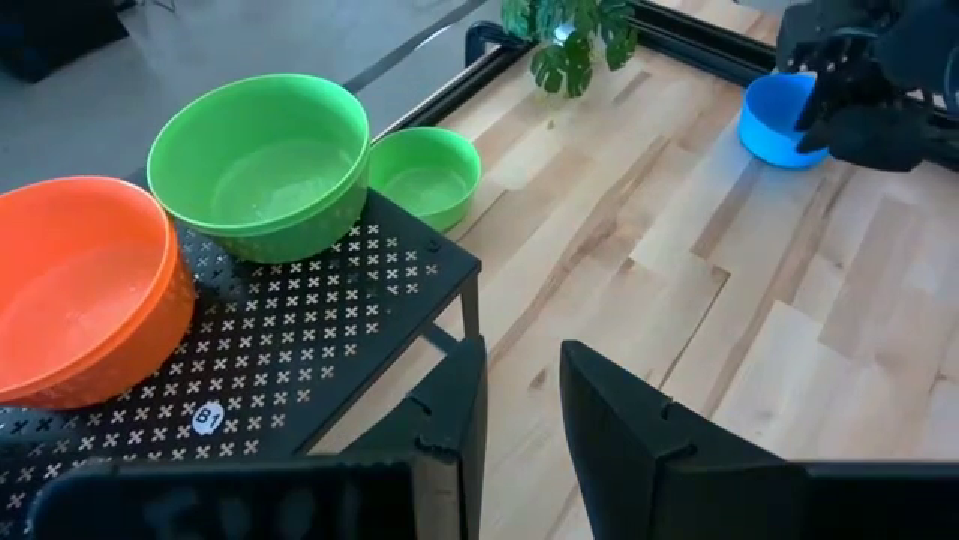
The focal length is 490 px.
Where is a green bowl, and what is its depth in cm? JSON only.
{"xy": [424, 159], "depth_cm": 52.4}
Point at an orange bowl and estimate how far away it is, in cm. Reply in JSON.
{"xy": [98, 294], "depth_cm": 26.0}
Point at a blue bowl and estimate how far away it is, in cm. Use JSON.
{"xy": [776, 92], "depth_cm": 55.3}
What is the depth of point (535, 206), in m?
0.508
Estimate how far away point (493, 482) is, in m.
0.362
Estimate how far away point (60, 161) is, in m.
1.745
